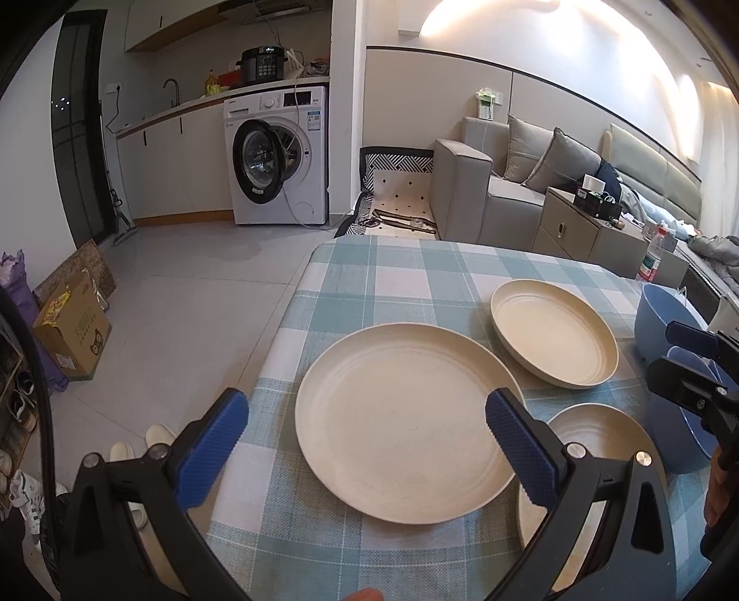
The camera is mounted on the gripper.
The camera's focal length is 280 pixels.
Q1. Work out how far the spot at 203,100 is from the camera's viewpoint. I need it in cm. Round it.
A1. 118

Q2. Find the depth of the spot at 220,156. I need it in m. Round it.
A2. 1.44

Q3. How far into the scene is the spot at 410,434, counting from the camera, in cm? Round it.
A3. 22

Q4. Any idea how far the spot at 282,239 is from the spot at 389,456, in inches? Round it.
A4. 58

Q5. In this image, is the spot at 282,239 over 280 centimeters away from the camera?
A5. No.

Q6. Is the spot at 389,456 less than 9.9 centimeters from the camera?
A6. No.

